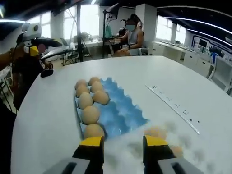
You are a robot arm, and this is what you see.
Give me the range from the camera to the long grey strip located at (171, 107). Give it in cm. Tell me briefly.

The distance between the lens and the long grey strip located at (171, 107) is 26.8 cm.

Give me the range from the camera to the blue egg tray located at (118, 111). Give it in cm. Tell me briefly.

The distance between the lens and the blue egg tray located at (118, 111) is 21.8 cm.

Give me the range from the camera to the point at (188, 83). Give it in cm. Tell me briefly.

The distance between the lens and the point at (188, 83) is 41.6 cm.

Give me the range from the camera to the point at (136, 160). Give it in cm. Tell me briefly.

The distance between the lens and the point at (136, 160) is 12.2 cm.

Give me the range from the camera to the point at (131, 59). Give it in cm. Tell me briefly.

The distance between the lens and the point at (131, 59) is 71.8 cm.

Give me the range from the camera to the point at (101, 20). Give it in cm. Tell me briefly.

The distance between the lens and the point at (101, 20) is 362.0 cm.

